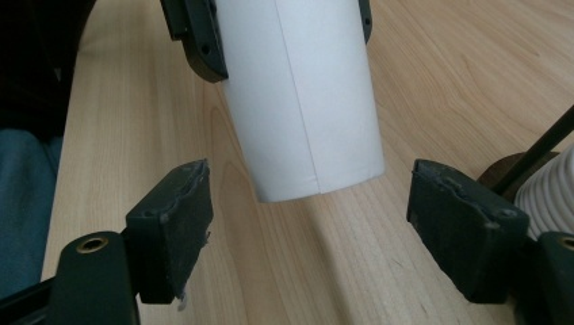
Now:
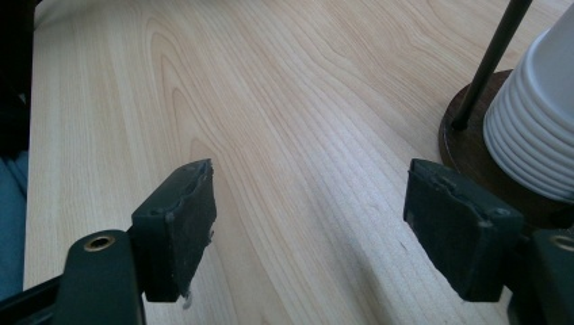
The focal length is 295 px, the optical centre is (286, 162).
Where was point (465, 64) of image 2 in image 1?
[498, 135]
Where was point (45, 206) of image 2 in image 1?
[72, 203]
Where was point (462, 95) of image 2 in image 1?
[496, 168]
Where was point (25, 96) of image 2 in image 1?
[62, 85]
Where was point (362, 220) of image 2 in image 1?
[386, 274]
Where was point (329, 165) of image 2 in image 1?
[358, 213]
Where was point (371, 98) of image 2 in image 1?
[405, 152]
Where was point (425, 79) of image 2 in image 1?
[459, 143]
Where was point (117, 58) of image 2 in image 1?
[160, 66]
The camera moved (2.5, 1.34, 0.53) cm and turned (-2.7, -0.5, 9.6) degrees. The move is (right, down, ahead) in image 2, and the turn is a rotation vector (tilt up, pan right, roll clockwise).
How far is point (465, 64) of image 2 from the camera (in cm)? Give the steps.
Match in image 1: (498, 135)
Lens distortion: small
Without the rotation = (498, 135) rotated by (2.7, 0.5, -9.6) degrees = (495, 85)
Disparity in x = 495 - 465 = 30 px
Pixels from centre = 495 - 286 = 209 px
Depth = (focal length * move right - pixels from centre * move ahead) / disparity = (295 * 2.5 - 209 * 0.53) / 30 = (737.5 - 110.77) / 30 = 626.73 / 30 = 20.9 cm
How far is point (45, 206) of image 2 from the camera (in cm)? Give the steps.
Match in image 1: (72, 203)
Lens distortion: small
Without the rotation = (72, 203) rotated by (2.7, 0.5, -9.6) degrees = (86, 223)
Disparity in x = 86 - 45 = 41 px
Pixels from centre = 86 - 286 = -200 px
Depth = (focal length * move right - pixels from centre * move ahead) / disparity = (295 * 2.5 - (-200) * 0.53) / 41 = (737.5 - (-106)) / 41 = 843.5 / 41 = 20.6 cm
